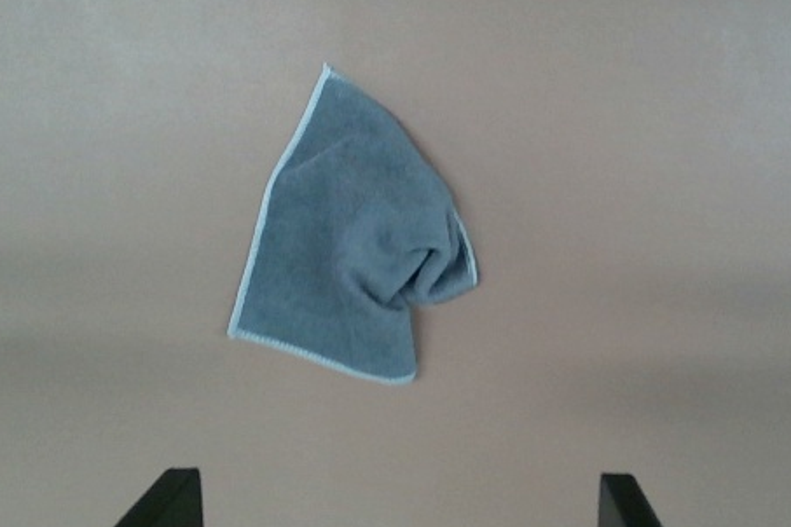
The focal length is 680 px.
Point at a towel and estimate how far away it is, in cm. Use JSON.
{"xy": [360, 238], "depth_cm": 49.3}
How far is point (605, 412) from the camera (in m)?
0.56
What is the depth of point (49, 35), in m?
0.52
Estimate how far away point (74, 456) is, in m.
0.58
